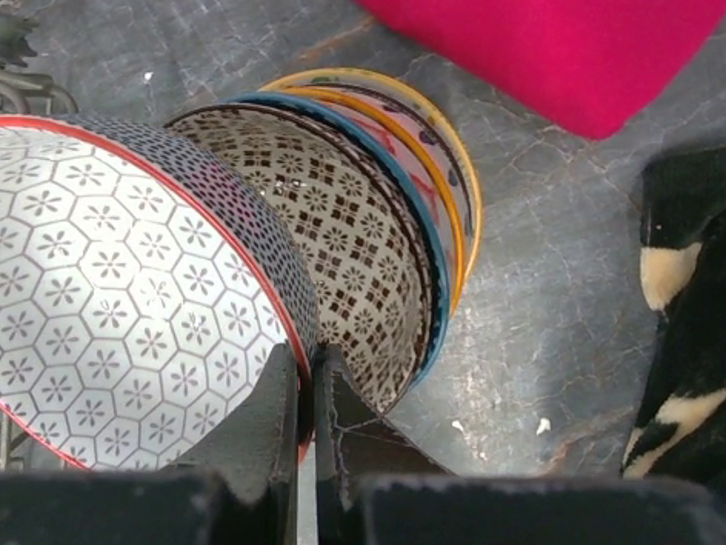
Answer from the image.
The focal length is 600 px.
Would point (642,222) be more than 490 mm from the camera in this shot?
Nope
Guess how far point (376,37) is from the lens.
300 mm
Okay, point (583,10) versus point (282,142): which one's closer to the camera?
Point (282,142)
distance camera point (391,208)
173 mm
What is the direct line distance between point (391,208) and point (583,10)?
147 mm
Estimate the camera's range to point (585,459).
347 mm
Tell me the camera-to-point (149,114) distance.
317 mm
